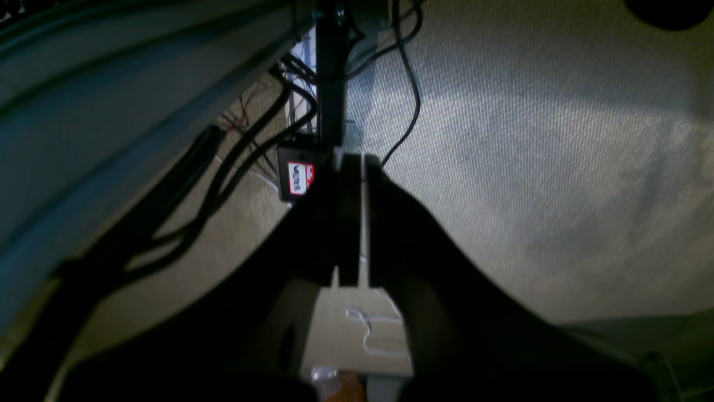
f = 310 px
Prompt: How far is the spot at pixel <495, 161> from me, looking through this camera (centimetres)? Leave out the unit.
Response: 49.4

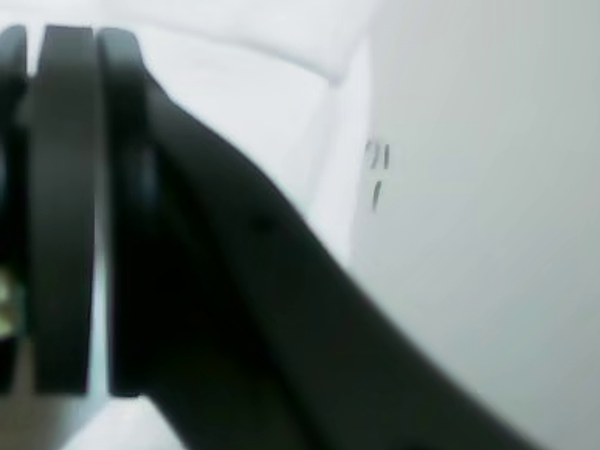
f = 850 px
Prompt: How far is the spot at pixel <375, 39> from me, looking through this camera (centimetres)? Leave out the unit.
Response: 19.0

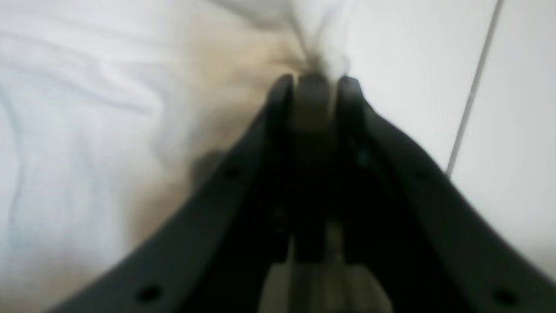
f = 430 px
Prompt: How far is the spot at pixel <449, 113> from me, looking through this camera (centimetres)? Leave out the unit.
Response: 11.1

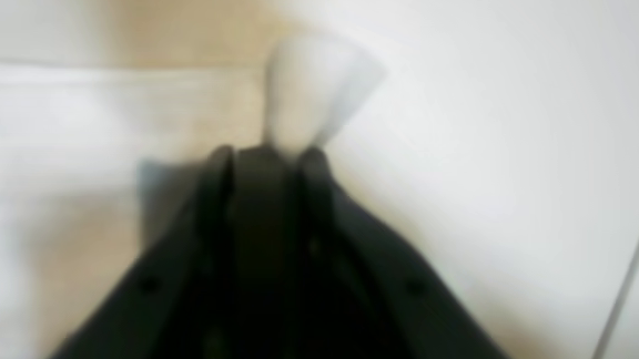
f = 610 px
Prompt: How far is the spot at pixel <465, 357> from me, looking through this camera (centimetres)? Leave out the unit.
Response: 7.0

